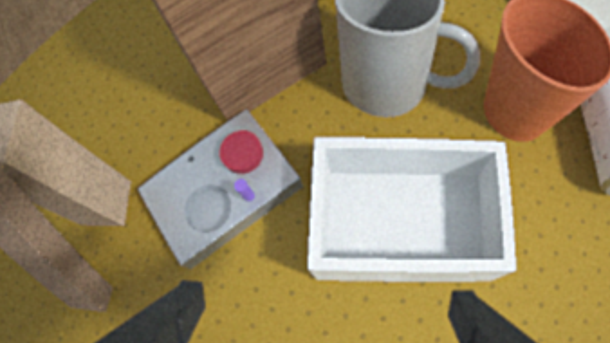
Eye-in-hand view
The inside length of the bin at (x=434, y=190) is 122 mm.
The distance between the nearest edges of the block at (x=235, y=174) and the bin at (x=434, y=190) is 15 mm.
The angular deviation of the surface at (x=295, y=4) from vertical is 0 deg.
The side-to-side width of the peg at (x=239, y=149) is 35 mm.
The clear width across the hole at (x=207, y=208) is 40 mm.
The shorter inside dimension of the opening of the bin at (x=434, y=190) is 77 mm.
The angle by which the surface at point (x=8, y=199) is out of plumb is 0 deg.
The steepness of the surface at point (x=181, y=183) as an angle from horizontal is 0 deg.
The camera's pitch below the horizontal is 67 deg.
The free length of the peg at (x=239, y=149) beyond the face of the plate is 10 mm.
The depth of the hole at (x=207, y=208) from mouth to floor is 13 mm.
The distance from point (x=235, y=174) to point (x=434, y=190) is 159 mm.
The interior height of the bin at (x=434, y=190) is 50 mm.
